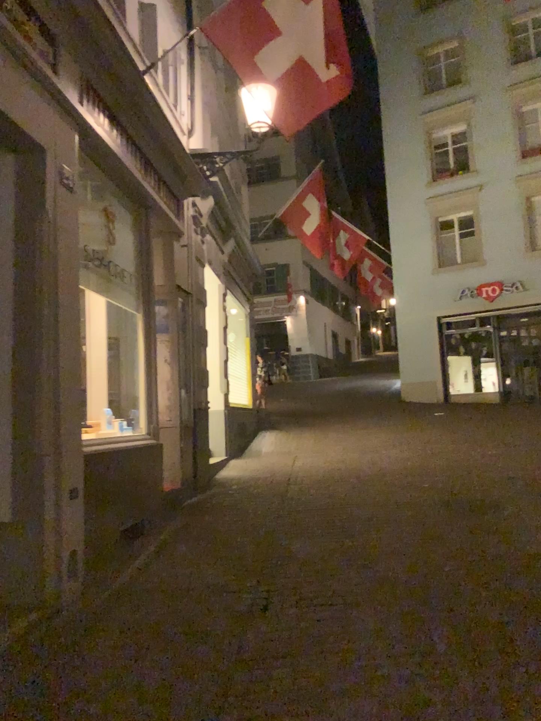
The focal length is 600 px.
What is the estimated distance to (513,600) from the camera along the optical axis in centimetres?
368

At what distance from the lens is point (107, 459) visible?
473 centimetres

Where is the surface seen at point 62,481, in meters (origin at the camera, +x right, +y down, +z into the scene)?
(-1.36, 0.84, 3.92)

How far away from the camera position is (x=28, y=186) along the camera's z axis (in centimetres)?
407

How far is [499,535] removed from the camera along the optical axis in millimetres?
4867

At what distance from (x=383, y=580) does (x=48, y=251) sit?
319 centimetres

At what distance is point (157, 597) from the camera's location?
157 inches

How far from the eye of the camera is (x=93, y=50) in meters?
4.47

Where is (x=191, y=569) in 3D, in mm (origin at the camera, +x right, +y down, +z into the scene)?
(-581, 1618, 4484)

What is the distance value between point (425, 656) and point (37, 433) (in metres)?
2.66

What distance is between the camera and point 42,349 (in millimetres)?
3975

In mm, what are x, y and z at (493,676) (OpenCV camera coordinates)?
(1072, 1549, 2871)

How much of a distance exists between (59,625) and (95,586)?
24.2 inches

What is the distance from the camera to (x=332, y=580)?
4.16 meters

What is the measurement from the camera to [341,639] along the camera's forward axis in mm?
3297

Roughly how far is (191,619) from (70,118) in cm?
351
